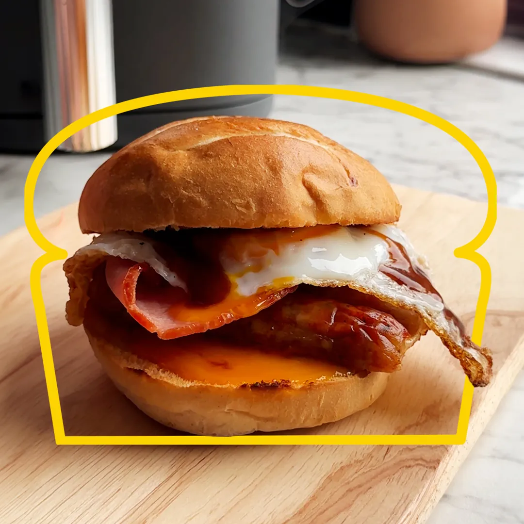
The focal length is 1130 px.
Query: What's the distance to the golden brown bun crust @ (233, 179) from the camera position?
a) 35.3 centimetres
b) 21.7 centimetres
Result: a) 35.3 centimetres
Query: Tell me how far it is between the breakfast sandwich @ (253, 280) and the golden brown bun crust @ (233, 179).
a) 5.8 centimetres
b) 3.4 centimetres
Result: b) 3.4 centimetres
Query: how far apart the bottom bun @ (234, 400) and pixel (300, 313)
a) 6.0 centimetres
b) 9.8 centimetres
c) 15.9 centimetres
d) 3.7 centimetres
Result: d) 3.7 centimetres
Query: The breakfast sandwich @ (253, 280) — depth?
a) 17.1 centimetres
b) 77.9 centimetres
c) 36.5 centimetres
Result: c) 36.5 centimetres
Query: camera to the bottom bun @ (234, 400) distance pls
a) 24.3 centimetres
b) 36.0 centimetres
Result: b) 36.0 centimetres
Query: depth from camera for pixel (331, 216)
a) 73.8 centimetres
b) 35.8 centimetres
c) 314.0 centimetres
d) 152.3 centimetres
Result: b) 35.8 centimetres
